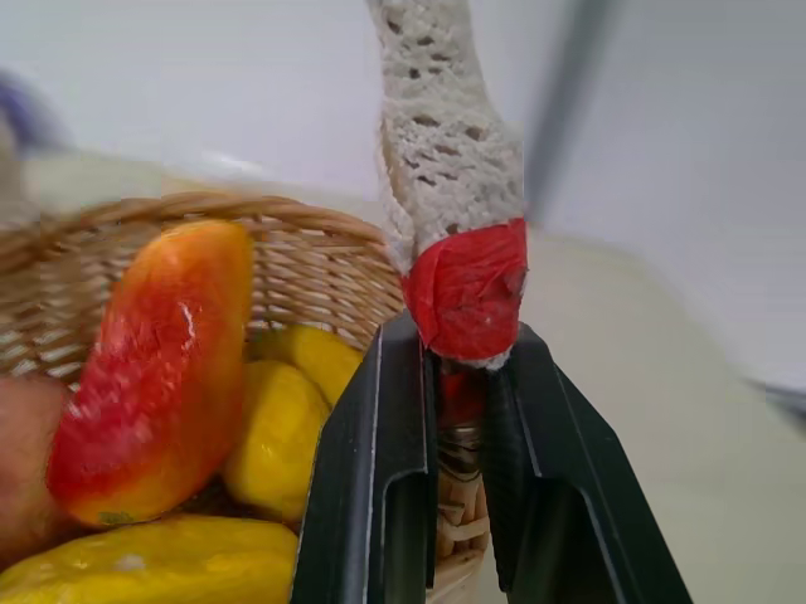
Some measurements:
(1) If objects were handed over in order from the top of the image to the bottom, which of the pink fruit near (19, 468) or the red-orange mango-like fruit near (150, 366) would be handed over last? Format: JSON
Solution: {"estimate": "the pink fruit"}
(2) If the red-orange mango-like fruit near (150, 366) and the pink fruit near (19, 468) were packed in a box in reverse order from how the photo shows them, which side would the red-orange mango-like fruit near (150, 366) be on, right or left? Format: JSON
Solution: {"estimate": "left"}
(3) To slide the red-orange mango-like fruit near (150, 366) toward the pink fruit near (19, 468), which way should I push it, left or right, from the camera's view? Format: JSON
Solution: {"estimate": "left"}
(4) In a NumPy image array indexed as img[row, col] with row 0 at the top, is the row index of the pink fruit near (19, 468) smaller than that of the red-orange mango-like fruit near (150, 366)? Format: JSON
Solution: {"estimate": "no"}
